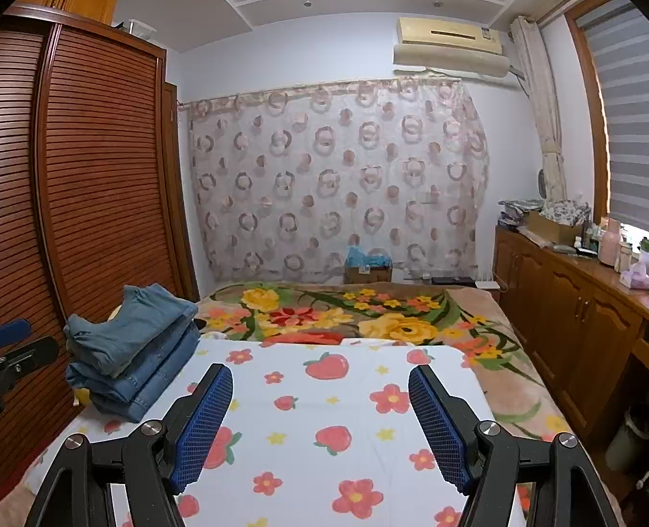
further back: the circle-patterned curtain at (336,177) or the folded pants at (131,349): circle-patterned curtain
sensor-to-point at (128,256) distance (cm): 106.4
foreground pick, the floral blanket at (347,315) vs the point at (130,239): point at (130,239)
sensor-to-slatted wooden wardrobe at (83,181) distance (cm): 79.3
depth to the sheet at (322,444) (cm): 35.5
distance from camera to the point at (511,100) (cm): 177.0
